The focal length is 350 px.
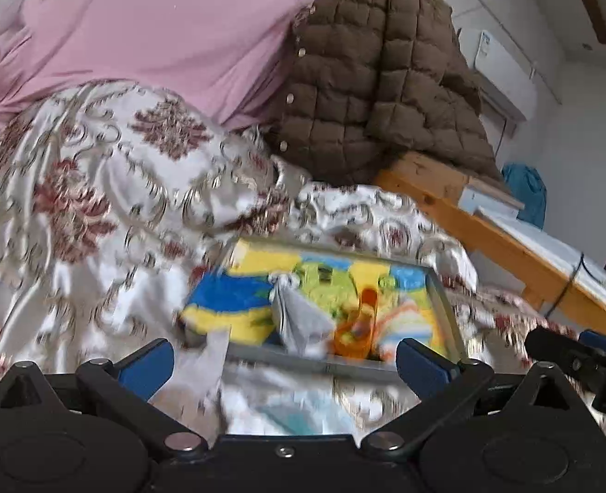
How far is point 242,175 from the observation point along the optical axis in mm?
628

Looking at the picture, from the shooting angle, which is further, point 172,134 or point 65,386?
point 172,134

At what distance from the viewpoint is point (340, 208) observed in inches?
28.01

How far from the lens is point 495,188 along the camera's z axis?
2.370ft

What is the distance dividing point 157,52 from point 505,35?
1.802m

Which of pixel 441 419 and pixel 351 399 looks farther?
pixel 351 399

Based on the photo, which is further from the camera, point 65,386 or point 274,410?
point 274,410

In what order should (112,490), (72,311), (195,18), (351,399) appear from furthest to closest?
1. (195,18)
2. (351,399)
3. (72,311)
4. (112,490)

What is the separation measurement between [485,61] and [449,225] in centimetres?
114.7

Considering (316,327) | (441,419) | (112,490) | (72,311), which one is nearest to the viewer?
(112,490)

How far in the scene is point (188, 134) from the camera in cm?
60.2

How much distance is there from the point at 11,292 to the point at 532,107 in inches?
92.64

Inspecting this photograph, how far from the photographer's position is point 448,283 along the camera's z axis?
1.815ft

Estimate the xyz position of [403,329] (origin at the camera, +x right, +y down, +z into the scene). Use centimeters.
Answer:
(11.8, 9.6, 38.2)

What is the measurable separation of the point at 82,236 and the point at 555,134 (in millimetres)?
3094

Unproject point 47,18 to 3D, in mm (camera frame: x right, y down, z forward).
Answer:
(-592, -554, 510)

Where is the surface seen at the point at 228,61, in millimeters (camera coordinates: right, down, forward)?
(-212, -543, 892)

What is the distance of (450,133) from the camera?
770 millimetres

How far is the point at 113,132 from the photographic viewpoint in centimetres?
50.6

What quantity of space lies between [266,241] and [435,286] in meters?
0.278

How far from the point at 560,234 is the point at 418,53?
91.53 inches

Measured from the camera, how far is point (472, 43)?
3.985ft

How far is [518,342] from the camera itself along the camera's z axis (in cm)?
37.6
